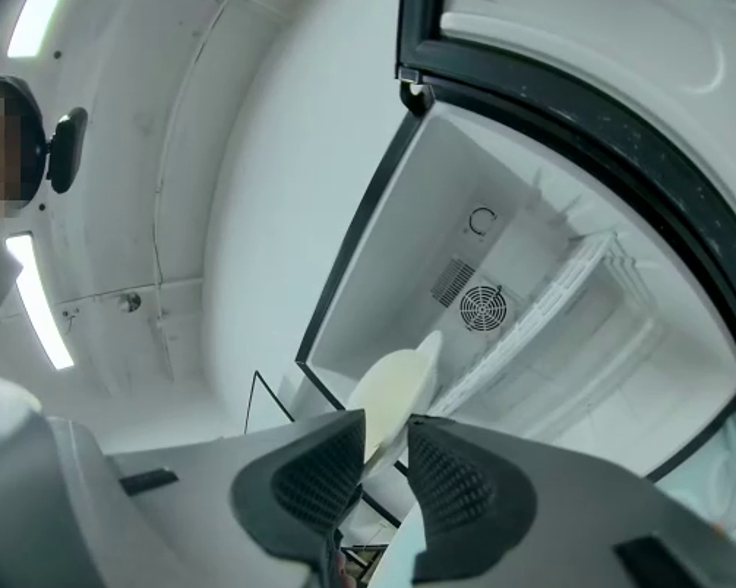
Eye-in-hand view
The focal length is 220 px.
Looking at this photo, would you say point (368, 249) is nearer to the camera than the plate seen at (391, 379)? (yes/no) No
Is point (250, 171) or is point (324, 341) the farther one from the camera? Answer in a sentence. Between point (250, 171) and point (324, 341), the object deeper in the scene is point (250, 171).
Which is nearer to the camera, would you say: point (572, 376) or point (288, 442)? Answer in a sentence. From the camera's viewpoint, the closer of point (572, 376) and point (288, 442) is point (288, 442).
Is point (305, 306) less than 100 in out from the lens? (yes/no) Yes
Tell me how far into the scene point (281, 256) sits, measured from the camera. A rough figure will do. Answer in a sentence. Along the camera's viewing axis, point (281, 256) is 43 in out.
